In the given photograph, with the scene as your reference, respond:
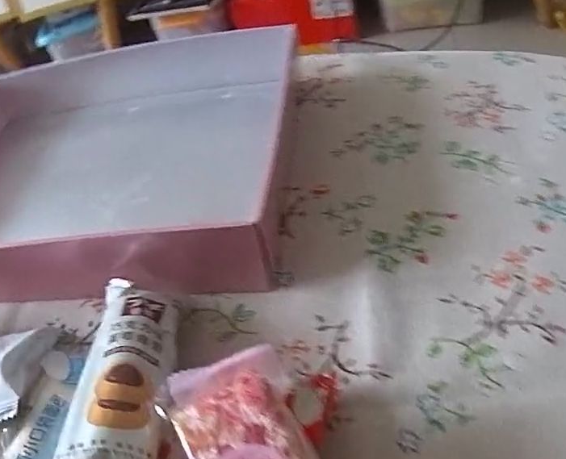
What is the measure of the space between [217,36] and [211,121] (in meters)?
0.058

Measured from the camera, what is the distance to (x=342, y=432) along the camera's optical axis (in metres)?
0.217

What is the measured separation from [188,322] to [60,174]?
6.58 inches

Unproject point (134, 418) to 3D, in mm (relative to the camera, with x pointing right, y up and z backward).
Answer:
(-50, -62, -190)

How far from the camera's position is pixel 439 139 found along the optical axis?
1.101ft

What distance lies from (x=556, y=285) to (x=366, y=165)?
12.3 centimetres

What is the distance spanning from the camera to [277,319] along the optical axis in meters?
0.262

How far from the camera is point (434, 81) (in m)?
0.380

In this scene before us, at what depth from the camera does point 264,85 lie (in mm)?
403

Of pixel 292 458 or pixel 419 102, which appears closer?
pixel 292 458

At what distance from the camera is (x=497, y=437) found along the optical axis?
20.3 centimetres

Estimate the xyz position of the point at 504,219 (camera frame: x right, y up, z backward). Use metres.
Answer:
(0.108, 0.008, -0.283)

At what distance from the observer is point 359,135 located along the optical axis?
0.349 metres

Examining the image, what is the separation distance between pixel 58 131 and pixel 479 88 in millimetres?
289

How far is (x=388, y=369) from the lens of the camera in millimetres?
234

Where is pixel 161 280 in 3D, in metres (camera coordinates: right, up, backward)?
(-0.057, -0.023, -0.276)

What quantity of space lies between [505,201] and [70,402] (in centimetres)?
22.4

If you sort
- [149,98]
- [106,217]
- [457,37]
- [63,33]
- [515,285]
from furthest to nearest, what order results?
[63,33] → [457,37] → [149,98] → [106,217] → [515,285]

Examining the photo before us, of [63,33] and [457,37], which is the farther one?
[63,33]

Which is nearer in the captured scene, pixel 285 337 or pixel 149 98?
pixel 285 337

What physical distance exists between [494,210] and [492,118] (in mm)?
82

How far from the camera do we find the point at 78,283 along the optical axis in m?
0.284

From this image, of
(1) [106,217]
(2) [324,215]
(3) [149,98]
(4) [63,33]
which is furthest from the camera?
(4) [63,33]
